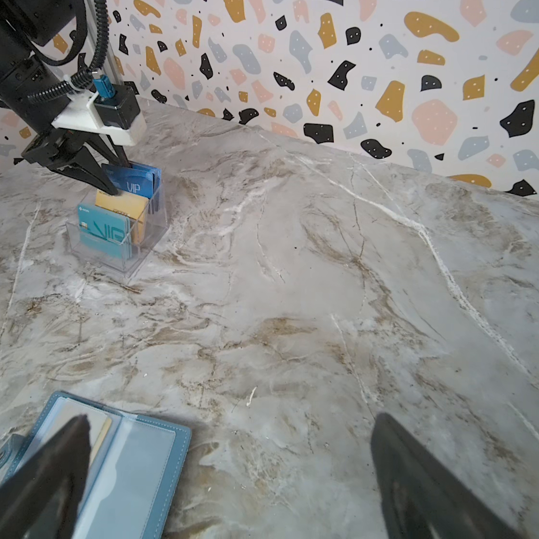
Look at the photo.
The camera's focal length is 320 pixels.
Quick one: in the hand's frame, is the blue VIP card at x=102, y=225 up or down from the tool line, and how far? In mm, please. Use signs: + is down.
75

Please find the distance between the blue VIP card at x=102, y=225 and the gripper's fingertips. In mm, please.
375

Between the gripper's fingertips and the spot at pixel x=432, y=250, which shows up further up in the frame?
the spot at pixel x=432, y=250

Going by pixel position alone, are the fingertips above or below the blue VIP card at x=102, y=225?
below

